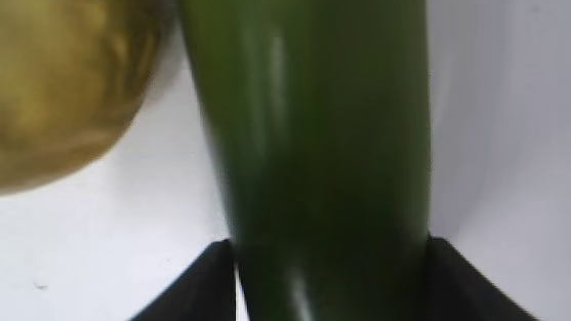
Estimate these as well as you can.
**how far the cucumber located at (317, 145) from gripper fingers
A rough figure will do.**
It's 4 centimeters.

